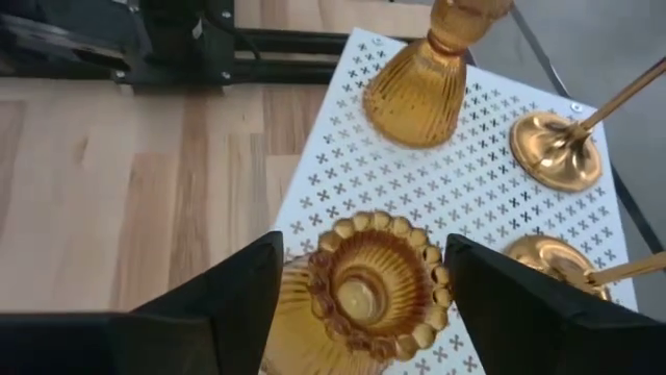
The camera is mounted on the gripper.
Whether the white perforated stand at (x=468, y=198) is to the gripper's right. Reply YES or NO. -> YES
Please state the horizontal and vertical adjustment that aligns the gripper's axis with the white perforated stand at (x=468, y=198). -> Right 7.6 centimetres, down 2.5 centimetres
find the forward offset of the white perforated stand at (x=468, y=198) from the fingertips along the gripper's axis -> Approximately 10.4 centimetres
